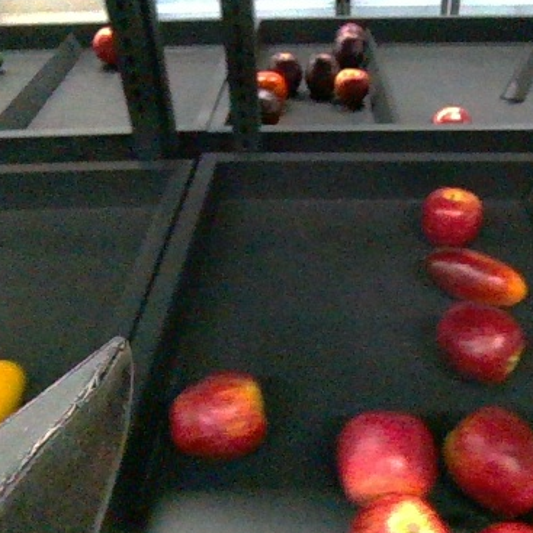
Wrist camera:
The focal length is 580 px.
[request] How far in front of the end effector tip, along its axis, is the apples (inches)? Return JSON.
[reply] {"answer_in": 9.8}
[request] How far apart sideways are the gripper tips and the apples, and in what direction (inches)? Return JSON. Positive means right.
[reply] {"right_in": 1.8}
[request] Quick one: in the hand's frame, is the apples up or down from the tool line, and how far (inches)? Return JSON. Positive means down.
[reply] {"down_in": 13.1}
